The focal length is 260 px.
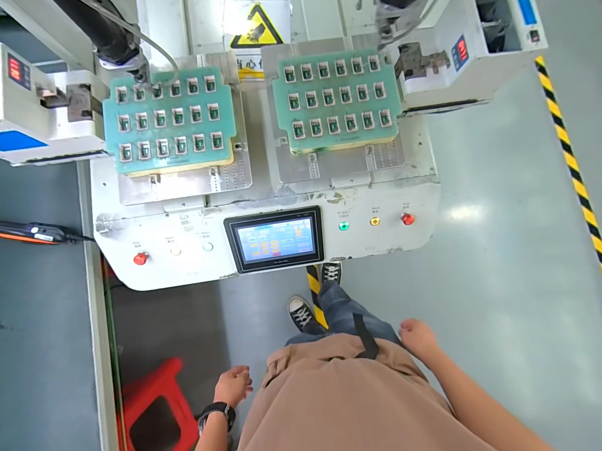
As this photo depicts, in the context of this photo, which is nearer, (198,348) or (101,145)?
(101,145)

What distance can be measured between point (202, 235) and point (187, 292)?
0.870 metres

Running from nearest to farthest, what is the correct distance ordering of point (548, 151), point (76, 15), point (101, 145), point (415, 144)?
1. point (76, 15)
2. point (101, 145)
3. point (415, 144)
4. point (548, 151)

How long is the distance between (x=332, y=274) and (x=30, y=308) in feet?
3.355

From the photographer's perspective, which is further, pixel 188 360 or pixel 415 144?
pixel 188 360

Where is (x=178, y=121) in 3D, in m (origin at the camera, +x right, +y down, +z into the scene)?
(-0.222, -0.189, 0.477)

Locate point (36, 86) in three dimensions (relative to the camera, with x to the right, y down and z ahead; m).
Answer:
(-0.458, -0.242, 0.458)

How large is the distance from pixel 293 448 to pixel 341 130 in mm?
461

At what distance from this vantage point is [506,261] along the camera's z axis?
68.78 inches

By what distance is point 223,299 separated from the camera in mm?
1324

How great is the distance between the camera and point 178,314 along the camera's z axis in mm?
1278

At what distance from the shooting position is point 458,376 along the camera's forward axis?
1.438ft

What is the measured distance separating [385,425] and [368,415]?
2.1 centimetres

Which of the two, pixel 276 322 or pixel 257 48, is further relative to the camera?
pixel 276 322

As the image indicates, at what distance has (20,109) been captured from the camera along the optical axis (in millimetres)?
421

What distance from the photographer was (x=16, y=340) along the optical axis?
61.4 cm

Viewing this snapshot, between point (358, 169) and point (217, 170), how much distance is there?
26.9 centimetres

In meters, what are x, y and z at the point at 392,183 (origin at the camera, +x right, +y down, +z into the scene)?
(0.193, -0.088, 0.555)

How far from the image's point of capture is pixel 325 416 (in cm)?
29.7

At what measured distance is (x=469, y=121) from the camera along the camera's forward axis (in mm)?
1982

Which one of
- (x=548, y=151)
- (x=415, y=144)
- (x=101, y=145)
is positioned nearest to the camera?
(x=101, y=145)

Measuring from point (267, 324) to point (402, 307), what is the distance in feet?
4.629

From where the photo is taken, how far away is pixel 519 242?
1.679 m
